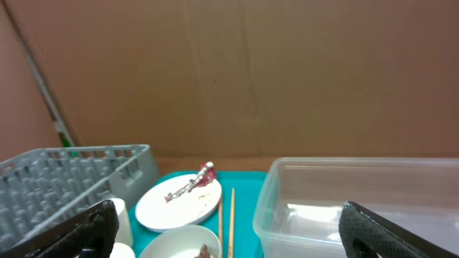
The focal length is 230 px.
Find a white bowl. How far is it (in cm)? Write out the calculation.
Pixel: (177, 244)
Edge pixels: (152, 241), (219, 241)
Span in the image = 219 - 152 = 67 px
Physical span ≈ 10.6 cm
Depth = focal length · physical span / span in the image = 230 · 10.6 / 67 = 36.4 cm
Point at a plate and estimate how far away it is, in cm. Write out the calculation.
Pixel: (161, 216)
Edge pixels: (135, 212), (221, 191)
Span in the image = √((221 - 135)² + (212 - 191)²) = 89 px
Physical span ≈ 18.3 cm
Depth = focal length · physical span / span in the image = 230 · 18.3 / 89 = 47.3 cm
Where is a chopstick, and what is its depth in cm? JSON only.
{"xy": [233, 190], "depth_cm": 52.3}
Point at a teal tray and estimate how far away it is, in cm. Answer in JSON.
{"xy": [244, 181], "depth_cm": 55.5}
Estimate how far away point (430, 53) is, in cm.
46.2
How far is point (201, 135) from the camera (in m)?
0.71
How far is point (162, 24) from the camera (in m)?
0.62
